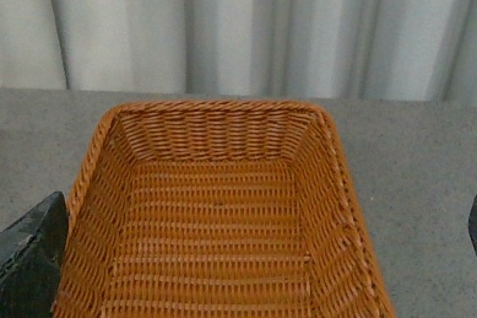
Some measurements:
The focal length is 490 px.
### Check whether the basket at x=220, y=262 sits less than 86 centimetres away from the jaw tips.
Yes.

